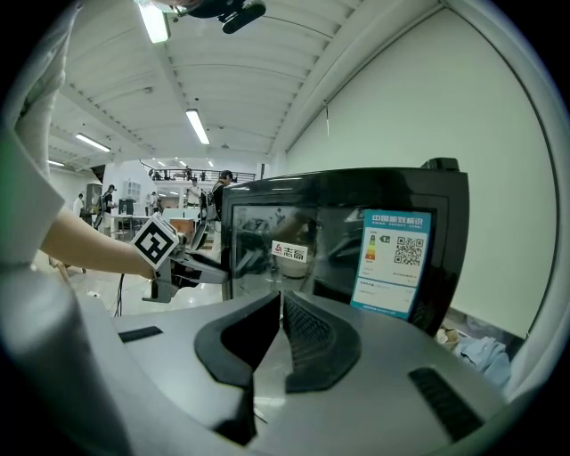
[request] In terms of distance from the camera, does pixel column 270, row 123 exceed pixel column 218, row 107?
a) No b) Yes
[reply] b
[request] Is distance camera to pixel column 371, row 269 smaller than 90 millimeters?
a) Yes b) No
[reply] b
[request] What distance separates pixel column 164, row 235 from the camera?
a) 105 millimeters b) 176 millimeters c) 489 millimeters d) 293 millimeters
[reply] b
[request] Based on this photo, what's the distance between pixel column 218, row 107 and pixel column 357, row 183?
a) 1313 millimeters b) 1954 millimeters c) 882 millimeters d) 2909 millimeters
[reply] d
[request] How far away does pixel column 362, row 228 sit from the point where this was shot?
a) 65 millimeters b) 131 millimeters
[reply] b
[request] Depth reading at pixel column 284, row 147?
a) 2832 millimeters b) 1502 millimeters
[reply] a
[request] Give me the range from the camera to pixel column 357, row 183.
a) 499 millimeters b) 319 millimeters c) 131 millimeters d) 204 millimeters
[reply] c
